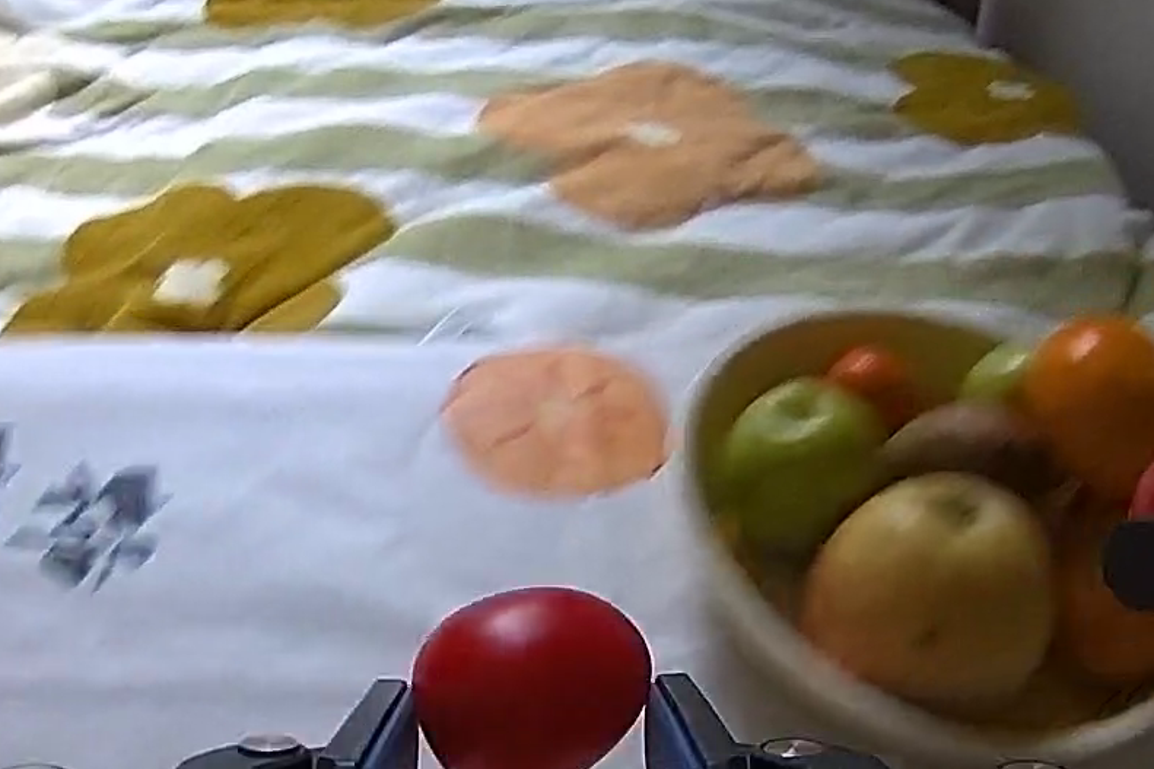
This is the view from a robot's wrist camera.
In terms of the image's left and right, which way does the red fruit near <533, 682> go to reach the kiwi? right
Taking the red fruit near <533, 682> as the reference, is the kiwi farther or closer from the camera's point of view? farther
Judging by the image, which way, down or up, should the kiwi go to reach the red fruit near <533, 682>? down
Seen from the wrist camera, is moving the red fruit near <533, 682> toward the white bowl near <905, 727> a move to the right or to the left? right
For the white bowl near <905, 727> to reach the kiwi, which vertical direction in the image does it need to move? up
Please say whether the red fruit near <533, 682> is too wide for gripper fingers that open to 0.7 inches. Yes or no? yes
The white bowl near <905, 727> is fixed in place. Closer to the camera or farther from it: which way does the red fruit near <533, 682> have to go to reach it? farther
